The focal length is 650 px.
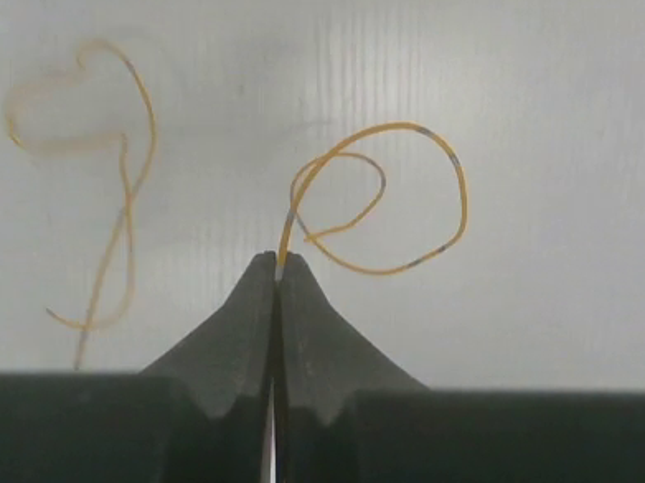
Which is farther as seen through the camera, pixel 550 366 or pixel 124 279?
pixel 550 366

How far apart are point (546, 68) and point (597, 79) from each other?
0.087ft

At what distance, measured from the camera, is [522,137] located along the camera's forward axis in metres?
0.312

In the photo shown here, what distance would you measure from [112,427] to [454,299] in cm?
30.9

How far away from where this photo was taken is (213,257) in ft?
1.012

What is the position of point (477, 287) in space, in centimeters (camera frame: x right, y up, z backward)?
(7.8, -2.2, -33.0)

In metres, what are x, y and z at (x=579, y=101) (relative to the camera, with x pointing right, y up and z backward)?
(0.124, 0.068, -0.310)

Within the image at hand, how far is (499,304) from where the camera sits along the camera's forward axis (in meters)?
0.334

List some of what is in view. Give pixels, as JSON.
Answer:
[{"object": "thin orange-yellow cable", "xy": [401, 201]}]

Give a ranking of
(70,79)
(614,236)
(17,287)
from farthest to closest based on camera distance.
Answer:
1. (614,236)
2. (17,287)
3. (70,79)

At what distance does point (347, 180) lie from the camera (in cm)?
30.6

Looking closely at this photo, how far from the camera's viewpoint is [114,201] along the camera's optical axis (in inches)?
11.60

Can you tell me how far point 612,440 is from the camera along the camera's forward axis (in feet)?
0.108

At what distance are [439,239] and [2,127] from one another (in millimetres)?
213

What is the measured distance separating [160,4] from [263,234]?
0.116 meters

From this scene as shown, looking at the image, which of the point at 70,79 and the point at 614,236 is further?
the point at 614,236

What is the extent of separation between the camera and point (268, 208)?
30.5 centimetres

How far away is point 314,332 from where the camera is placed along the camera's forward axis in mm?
98
